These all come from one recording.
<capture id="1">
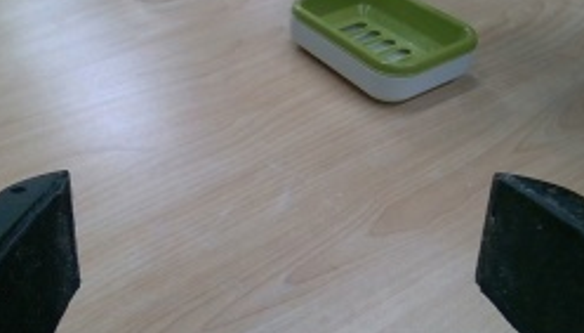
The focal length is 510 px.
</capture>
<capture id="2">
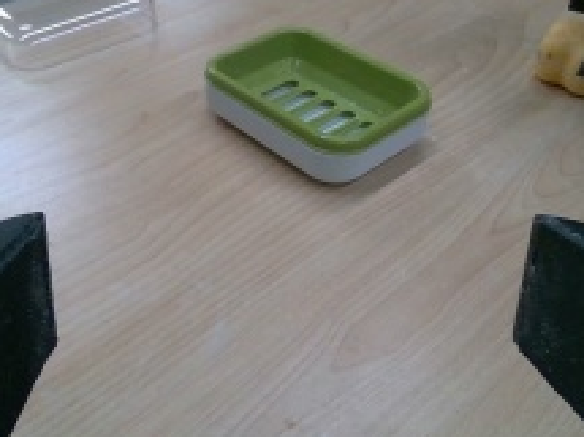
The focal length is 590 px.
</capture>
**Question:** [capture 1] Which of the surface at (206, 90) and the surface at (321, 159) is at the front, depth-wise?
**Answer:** The surface at (321, 159) sits closer.

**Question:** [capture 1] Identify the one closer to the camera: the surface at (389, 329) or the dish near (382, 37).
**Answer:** The surface at (389, 329) is closer to the camera.

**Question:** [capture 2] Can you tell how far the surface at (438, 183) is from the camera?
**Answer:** 36.1 cm from the camera.

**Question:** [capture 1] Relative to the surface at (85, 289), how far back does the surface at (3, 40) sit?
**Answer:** 18.8 cm, approximately.

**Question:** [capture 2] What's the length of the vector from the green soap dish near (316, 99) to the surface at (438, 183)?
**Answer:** Around 10.4 cm.

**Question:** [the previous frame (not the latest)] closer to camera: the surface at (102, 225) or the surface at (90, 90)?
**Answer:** The surface at (102, 225) is closest.

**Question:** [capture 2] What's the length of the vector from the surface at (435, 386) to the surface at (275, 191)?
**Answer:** Around 14.5 cm, point to point.

